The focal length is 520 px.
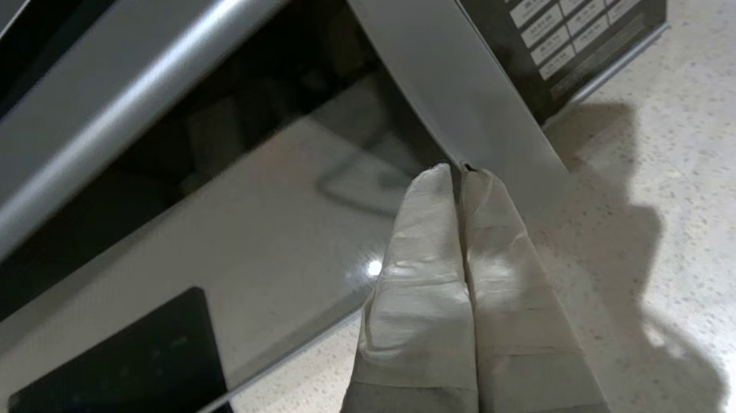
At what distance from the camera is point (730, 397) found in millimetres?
276

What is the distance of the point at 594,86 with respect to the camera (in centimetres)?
34.4

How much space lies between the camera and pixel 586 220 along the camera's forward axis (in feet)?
1.097

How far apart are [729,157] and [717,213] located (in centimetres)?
3.6

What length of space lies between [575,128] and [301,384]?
28.4 cm

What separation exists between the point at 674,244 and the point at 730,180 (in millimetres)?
51

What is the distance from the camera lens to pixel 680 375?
0.290 m

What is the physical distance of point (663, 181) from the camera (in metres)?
0.316

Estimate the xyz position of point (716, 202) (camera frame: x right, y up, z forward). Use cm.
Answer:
(21.3, 0.2, 29.9)

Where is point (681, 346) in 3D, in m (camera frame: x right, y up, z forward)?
(0.187, -0.084, 0.293)

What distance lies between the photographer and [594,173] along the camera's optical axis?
339 mm

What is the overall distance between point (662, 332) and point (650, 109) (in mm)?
144

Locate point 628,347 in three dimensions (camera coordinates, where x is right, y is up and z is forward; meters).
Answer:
(0.162, -0.088, 0.307)

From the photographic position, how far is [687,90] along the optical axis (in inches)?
12.57

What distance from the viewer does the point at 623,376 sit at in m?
0.305

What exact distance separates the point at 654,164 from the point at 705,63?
7.3 cm

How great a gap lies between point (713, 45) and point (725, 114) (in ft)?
0.156

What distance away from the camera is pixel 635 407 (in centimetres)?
29.9
